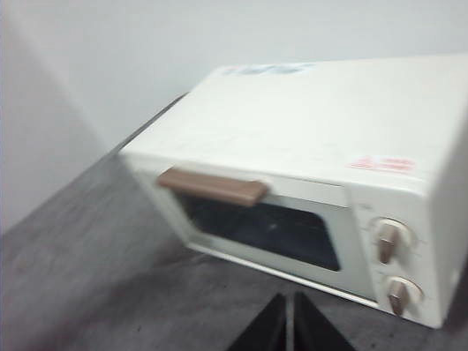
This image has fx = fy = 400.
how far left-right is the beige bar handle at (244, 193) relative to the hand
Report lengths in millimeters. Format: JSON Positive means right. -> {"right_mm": -41}
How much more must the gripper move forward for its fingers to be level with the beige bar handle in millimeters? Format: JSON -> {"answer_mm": 241}
